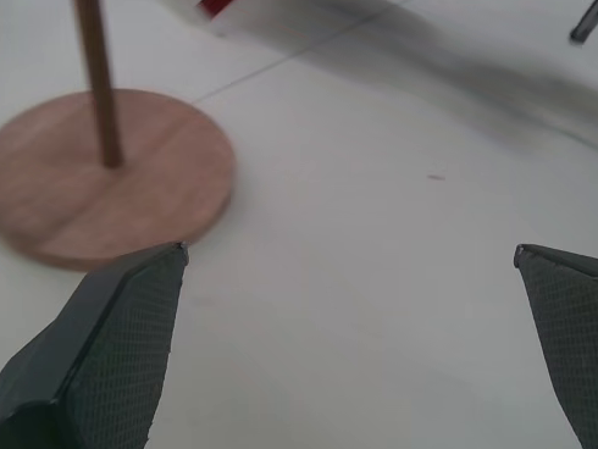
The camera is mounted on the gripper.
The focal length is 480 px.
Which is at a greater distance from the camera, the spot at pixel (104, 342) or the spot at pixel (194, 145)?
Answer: spot at pixel (194, 145)
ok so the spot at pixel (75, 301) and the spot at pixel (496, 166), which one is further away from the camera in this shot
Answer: spot at pixel (496, 166)
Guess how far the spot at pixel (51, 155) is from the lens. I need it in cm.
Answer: 29
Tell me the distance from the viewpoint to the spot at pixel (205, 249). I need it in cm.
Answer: 27
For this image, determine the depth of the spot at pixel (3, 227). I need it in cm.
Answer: 26
